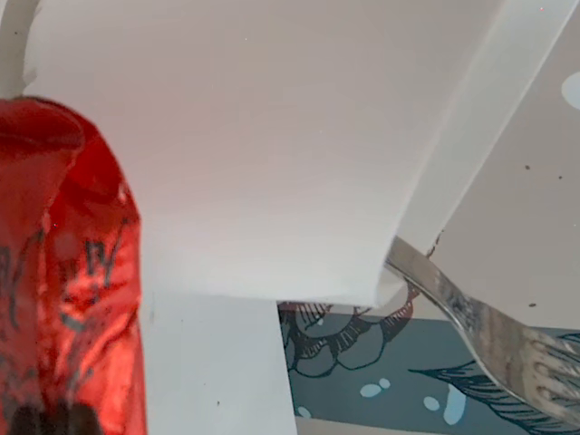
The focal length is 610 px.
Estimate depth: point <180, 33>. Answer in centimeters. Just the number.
14

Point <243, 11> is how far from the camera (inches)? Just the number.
5

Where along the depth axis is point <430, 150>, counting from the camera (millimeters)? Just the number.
132

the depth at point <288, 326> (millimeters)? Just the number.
583

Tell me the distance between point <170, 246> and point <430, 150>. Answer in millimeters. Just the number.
67

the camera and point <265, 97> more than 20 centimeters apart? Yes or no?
No

